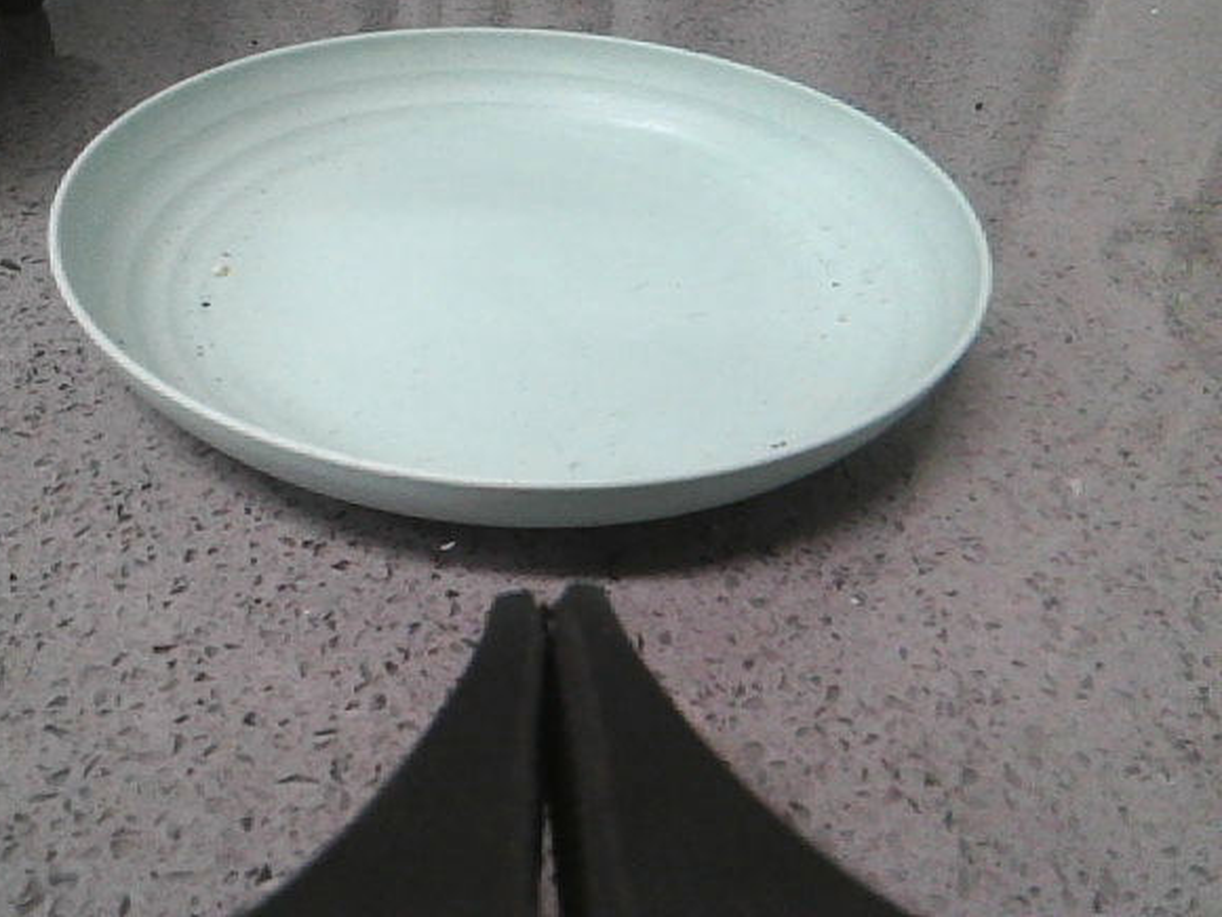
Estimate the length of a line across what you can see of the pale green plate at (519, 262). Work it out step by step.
True size ≈ 18.3 cm
Opposite edges: (53, 277), (991, 277)
Size in pixels = 991 - 53 = 938 px
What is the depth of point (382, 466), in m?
0.157
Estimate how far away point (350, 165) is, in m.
0.288
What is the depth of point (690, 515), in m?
0.192
